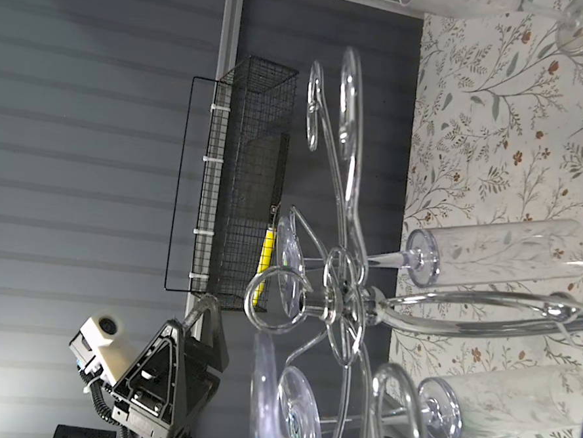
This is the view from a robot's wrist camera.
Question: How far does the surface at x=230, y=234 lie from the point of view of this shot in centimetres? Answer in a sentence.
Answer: It's about 79.8 cm away.

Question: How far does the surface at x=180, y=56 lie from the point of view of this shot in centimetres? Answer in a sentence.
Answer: It's about 80.8 cm away.

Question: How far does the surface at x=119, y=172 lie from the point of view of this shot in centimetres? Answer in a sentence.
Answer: It's about 77.8 cm away.

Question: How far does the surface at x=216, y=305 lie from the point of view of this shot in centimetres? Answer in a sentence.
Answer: It's about 43.7 cm away.

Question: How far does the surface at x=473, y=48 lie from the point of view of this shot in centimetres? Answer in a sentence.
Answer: It's about 70.2 cm away.

